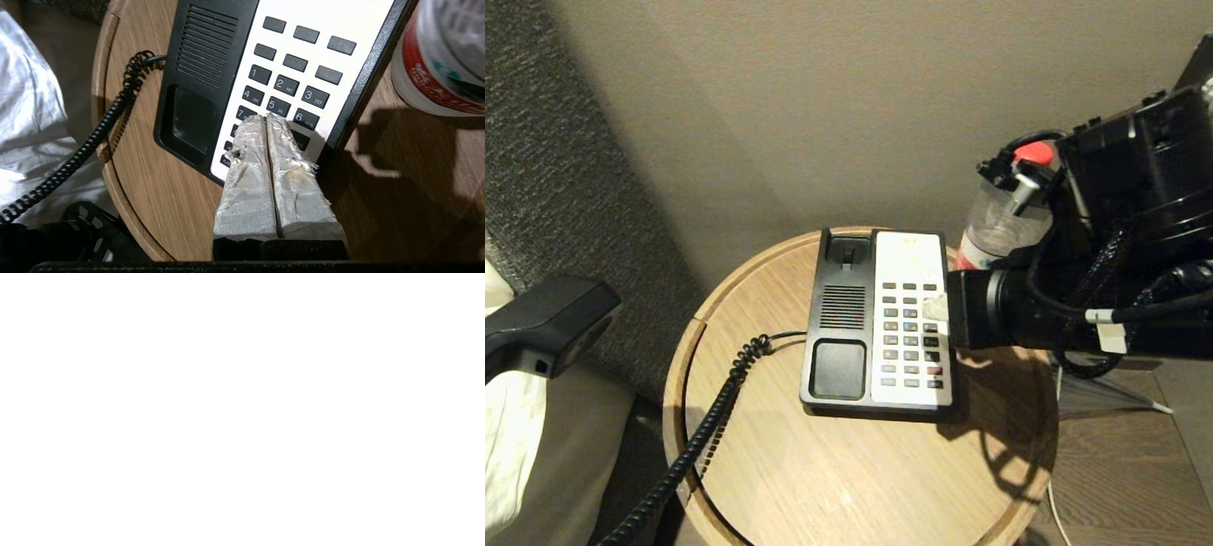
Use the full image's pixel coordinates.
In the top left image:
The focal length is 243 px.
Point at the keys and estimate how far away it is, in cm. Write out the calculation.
Pixel: (288, 83)
Opposite edges: (276, 81), (296, 89)
Span in the image = sqrt((296 - 276)^2 + (89 - 81)^2) = 22 px
Real span ≈ 1.4 cm
Depth = focal length * real span / span in the image = 243 * 1.4 / 22 = 15.5 cm
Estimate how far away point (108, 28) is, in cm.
28.0
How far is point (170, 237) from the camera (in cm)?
27.1
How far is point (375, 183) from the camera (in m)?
0.174
